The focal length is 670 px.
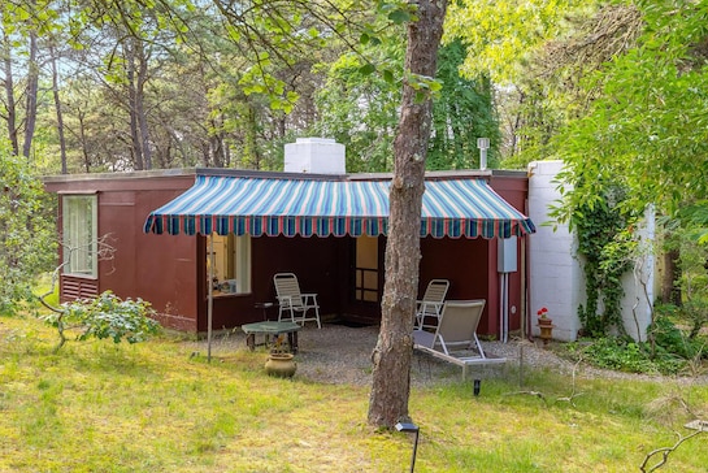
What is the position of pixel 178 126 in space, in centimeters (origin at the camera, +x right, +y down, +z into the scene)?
(-631, -395, 2409)

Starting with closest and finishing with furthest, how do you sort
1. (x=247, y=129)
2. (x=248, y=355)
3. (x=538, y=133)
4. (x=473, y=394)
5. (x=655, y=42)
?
(x=655, y=42)
(x=473, y=394)
(x=248, y=355)
(x=538, y=133)
(x=247, y=129)

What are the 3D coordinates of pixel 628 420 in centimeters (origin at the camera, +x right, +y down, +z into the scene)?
(274, 184, 673)

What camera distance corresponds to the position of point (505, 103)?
86.9 ft

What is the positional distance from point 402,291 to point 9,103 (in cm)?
1939

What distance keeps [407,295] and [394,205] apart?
0.78 metres

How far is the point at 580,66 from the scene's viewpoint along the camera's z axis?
10.2 m

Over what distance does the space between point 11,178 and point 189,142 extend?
15300 mm

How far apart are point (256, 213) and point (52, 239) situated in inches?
213

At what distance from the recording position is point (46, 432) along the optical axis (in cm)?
544

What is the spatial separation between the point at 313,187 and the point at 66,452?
6463 millimetres

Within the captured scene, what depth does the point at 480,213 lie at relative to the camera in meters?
9.20

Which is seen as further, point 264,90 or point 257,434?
point 257,434

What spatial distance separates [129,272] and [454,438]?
777cm

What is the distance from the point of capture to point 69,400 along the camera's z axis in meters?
6.43

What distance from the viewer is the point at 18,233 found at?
38.2ft

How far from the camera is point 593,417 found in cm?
676

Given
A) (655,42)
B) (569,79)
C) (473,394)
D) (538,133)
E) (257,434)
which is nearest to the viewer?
(655,42)

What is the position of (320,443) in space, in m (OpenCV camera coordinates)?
(-0.28, 1.73, 5.60)

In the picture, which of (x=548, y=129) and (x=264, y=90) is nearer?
(x=264, y=90)

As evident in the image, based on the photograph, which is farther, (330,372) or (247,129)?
(247,129)

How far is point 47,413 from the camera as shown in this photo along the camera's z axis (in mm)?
5928

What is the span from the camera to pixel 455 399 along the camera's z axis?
7225mm
